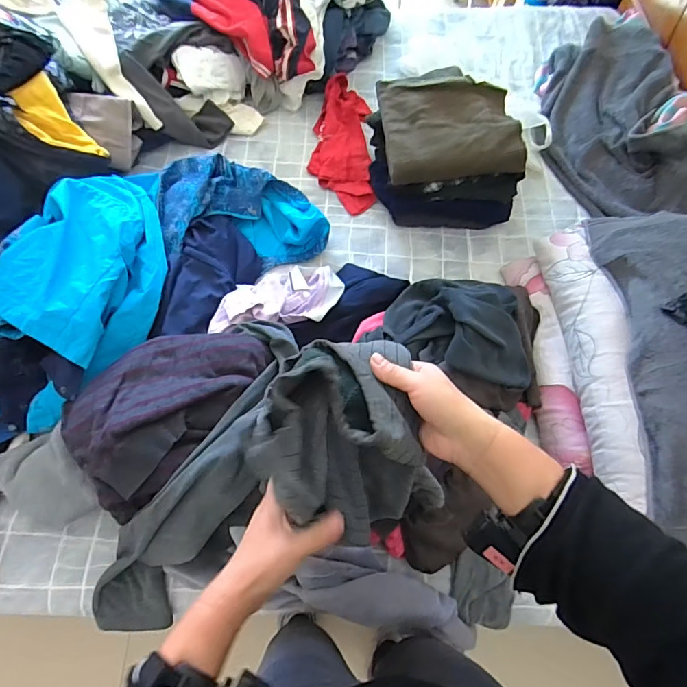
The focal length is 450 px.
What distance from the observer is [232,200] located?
1.004 metres

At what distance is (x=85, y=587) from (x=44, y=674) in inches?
25.20

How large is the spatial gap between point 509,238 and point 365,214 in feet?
1.195

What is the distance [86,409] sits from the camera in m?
0.691

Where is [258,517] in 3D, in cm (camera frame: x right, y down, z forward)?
(-7.5, 15.4, 39.4)

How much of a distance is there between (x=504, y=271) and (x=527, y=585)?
2.690 ft

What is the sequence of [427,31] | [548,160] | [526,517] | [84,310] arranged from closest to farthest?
[526,517]
[84,310]
[548,160]
[427,31]

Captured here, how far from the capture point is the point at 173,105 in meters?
1.043

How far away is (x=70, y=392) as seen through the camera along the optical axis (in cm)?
73.4

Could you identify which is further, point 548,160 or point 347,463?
point 548,160

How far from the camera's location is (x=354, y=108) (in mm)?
1175

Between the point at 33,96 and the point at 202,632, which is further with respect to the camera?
the point at 33,96

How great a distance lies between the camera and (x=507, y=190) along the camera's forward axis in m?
1.038

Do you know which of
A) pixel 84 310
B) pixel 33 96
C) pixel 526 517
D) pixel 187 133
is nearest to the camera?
pixel 526 517

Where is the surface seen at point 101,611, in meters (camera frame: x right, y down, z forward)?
(-0.390, 0.432, 0.719)

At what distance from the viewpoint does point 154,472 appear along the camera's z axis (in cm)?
67.1

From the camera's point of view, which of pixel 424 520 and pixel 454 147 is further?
pixel 454 147

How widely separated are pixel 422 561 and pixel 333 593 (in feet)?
0.515

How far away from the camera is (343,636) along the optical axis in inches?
43.28

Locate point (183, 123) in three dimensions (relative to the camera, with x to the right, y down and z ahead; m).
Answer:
(-0.384, -0.526, 1.069)

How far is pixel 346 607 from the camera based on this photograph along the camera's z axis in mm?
683

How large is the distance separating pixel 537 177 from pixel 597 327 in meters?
0.547

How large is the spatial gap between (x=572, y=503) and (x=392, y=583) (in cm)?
48.5
